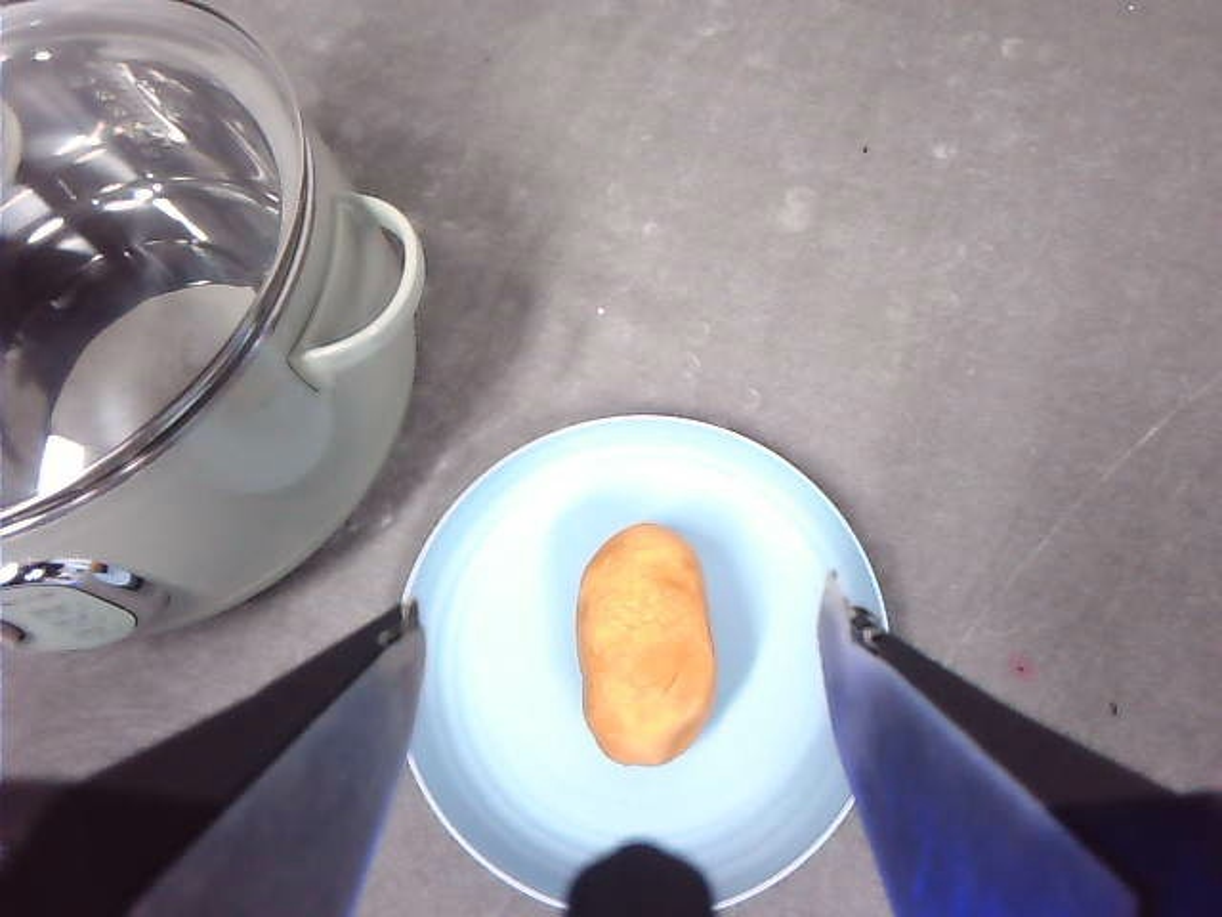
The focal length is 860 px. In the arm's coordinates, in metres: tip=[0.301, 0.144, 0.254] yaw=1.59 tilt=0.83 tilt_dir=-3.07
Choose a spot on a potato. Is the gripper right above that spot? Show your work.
Potato: at (648, 644)
Going straight down, the gripper lands at: (651, 772)
Gap right in the picture ≈ -0.001 m
Gap up in the picture ≈ 0.040 m
Picture right, in the arm's axes = (cos(yaw), sin(yaw)) = (cos(1.59), sin(1.59)) = (-0.019, 1.000)
Picture up, in the arm's axes = (-sin(yaw), cos(yaw)) = (-1.000, -0.019)
Move = gap right · picture right + gap up · picture up = -0.001 · (-0.019, 1.000) + 0.040 · (-1.000, -0.019) = (-0.040, -0.002) m
Goal = tip + move = (0.301, 0.144) + (-0.040, -0.002) = (0.261, 0.142) m
Distance to move = √((-0.040)² + (-0.002)²) = 0.040 m
Lined up (within 0.02 m)? 0.040 ≥ 0.02, so no
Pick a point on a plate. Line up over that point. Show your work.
Plate: at (497, 631)
Going straight down, the gripper lands at: (651, 772)
Gap right in the picture ≈ -0.067 m
Gap up in the picture ≈ 0.059 m
Picture right, in the arm's axes = (cos(yaw), sin(yaw)) = (cos(1.59), sin(1.59)) = (-0.019, 1.000)
Picture up, in the arm's axes = (-sin(yaw), cos(yaw)) = (-1.000, -0.019)
Move = gap right · picture right + gap up · picture up = -0.067 · (-0.019, 1.000) + 0.059 · (-1.000, -0.019) = (-0.058, -0.068) m
Goal = tip + move = (0.301, 0.144) + (-0.058, -0.068) = (0.243, 0.076) m
Distance to move = √((-0.058)² + (-0.068)²) = 0.089 m
Already lined up (within 0.02 m)? 0.089 ≥ 0.02, so no
